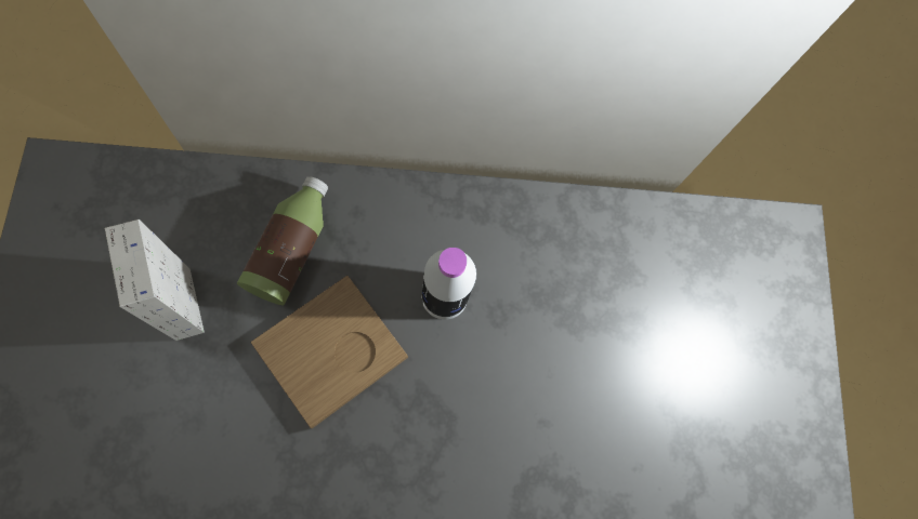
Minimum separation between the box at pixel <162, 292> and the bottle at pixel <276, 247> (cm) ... 5.6
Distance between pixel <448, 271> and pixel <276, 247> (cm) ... 22.7
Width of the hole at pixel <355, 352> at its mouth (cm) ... 5.0
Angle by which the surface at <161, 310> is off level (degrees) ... 90
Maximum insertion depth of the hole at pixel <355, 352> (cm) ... 0.4
